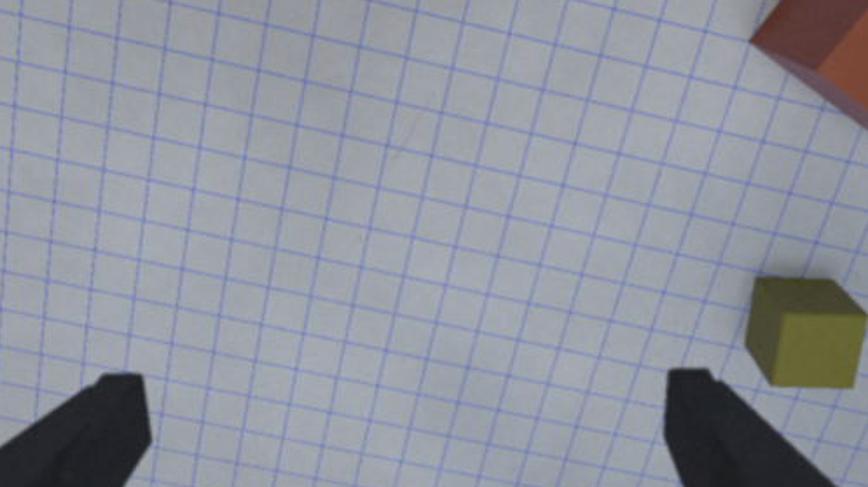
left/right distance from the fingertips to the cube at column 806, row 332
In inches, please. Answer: I need to move sideways to line up with the cube at column 806, row 332, and the move is 5.2 inches right.
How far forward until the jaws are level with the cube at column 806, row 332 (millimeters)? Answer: Along the gripper's pointing direction, the cube at column 806, row 332 lies ahead of the fingertips by 147 millimeters.
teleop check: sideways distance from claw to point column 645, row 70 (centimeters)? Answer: Lining my fingers up with point column 645, row 70 takes a sideways move of 7.4 centimeters right.
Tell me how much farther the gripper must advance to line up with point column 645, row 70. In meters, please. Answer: Depth-wise, along the approach, point column 645, row 70 lies in front of the fingers by 0.177 meters.
